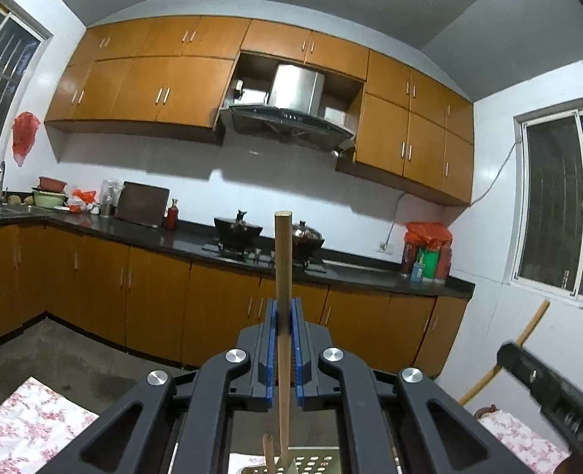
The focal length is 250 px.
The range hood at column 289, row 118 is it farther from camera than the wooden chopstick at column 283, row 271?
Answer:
Yes
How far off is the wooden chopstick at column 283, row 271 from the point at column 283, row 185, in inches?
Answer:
72.9
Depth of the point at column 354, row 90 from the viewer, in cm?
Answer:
170.7
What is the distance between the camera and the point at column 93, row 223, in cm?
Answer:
130.0
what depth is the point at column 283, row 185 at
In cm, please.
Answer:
190.7
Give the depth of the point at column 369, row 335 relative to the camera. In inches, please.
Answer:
57.9
